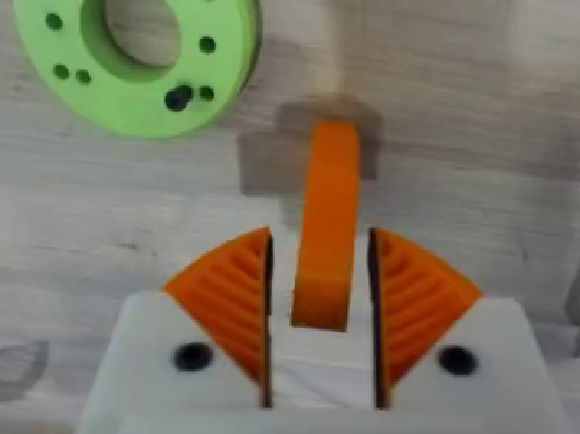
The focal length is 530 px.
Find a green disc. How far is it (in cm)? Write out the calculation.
Pixel: (141, 99)
Endpoints: (28, 51), (255, 51)
Span in the image = 255 - 28 = 227 px
Actual span: about 8.8 cm
Depth = focal length * actual span / span in the image = 530 * 8.8 / 227 = 20.5 cm
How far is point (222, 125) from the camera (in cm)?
23.6
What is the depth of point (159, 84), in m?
0.206
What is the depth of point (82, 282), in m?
0.293
